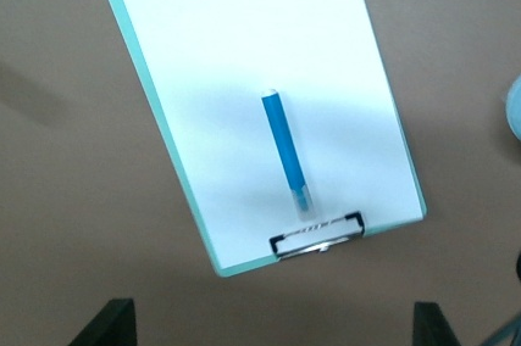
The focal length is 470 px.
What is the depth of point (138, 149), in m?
0.462
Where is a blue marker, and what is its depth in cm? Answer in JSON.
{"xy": [271, 100], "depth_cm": 43.7}
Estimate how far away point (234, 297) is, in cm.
48.9
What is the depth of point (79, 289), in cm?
49.4
